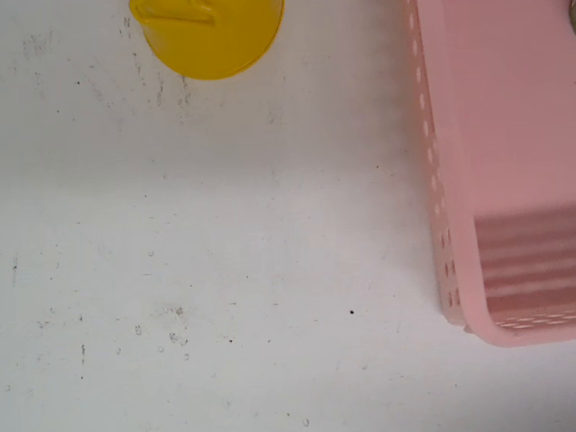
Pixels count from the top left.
I'd like the distance from the camera to the point at (x=268, y=360). 296mm.
If I'm looking through this camera, how far away is the point at (x=536, y=231)? 308mm.
Let me know the depth of the point at (x=90, y=112). 327mm.
I'd like the distance from the camera to the point at (x=290, y=283). 304mm.
Roughly how far is the point at (x=290, y=283) from the point at (x=90, y=112) in the actual scene? 163mm.
I need the actual distance from the point at (x=95, y=309) to the point at (x=231, y=208), not the on-screen one. 102mm.
